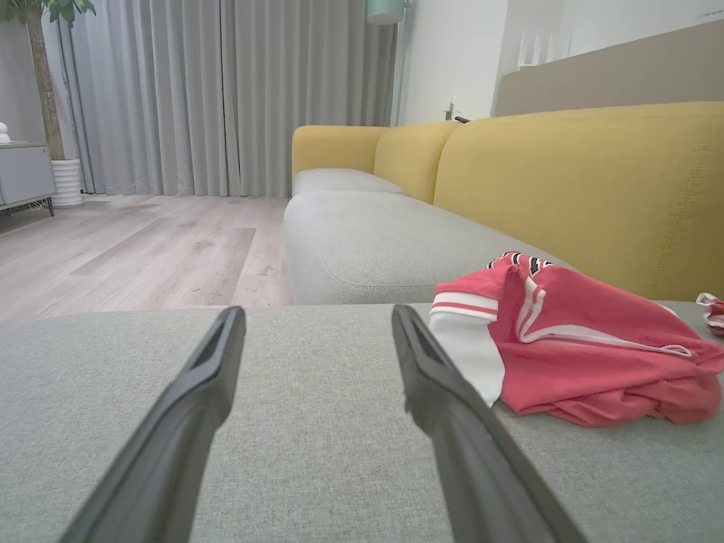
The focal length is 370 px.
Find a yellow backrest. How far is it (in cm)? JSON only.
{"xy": [645, 189], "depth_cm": 67.2}
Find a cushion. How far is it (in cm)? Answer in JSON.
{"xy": [374, 243], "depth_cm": 80.7}
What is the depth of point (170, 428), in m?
0.066
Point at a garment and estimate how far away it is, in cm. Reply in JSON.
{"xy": [602, 364], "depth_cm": 26.8}
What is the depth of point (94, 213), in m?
2.673
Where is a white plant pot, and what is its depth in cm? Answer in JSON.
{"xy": [65, 168], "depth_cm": 273.3}
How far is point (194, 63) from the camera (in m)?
3.226
